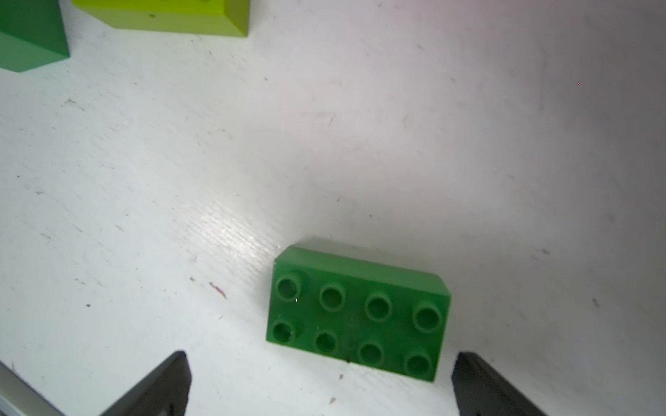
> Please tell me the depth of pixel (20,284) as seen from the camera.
5.7 inches
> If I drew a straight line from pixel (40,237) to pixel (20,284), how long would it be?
1.2 inches
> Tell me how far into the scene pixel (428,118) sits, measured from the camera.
4.4 inches
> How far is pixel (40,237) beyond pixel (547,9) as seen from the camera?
1.4 inches
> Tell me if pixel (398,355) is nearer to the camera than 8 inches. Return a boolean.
True
